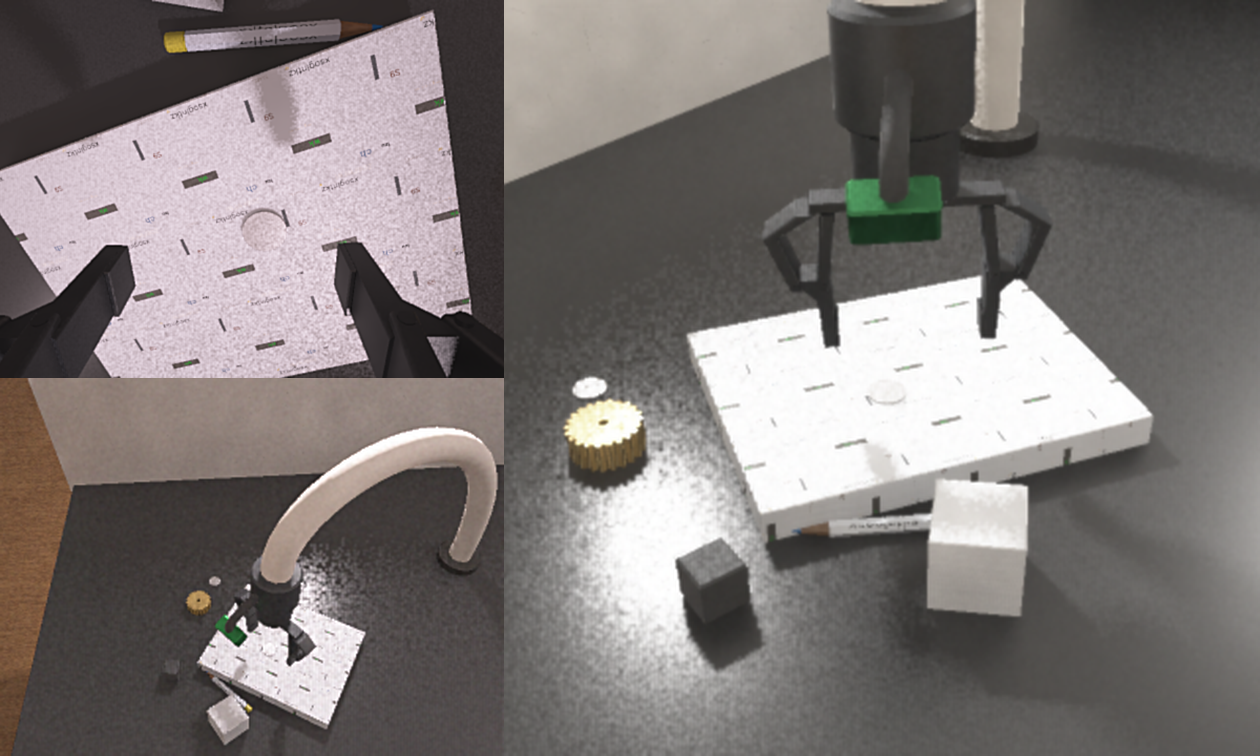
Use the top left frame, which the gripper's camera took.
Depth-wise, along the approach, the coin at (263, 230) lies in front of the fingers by five centimetres.
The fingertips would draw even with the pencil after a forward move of seven centimetres.
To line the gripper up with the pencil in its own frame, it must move nine centimetres up.
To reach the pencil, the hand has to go right.
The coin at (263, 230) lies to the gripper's right.
